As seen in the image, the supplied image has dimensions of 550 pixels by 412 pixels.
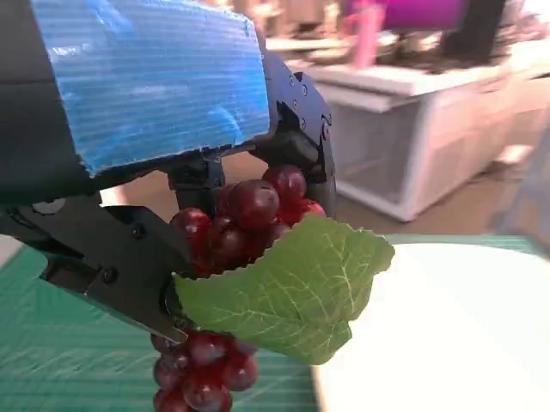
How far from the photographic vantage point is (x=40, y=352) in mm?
270

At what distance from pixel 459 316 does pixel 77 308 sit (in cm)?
35.7

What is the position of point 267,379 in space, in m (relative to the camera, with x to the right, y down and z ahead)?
(-0.005, 0.130, 0.254)

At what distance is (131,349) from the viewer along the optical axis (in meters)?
0.274

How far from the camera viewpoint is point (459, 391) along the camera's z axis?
0.245 metres

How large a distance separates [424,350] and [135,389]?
229 millimetres

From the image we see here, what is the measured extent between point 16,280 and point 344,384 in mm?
339

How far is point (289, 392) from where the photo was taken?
24.6 cm

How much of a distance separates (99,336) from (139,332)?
34 millimetres

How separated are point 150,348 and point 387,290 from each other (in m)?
0.222

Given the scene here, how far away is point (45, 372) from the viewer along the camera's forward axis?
254mm

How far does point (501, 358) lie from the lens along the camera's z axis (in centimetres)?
26.9

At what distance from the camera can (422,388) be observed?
247 millimetres

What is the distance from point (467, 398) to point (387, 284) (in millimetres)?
116

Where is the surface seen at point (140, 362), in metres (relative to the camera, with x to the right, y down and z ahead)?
(-0.105, 0.122, 0.263)

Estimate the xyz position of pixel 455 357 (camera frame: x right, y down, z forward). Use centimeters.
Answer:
(14.7, 12.2, 27.1)

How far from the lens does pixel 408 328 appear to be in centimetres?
29.8

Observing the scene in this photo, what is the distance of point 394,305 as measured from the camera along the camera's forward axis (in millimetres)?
318
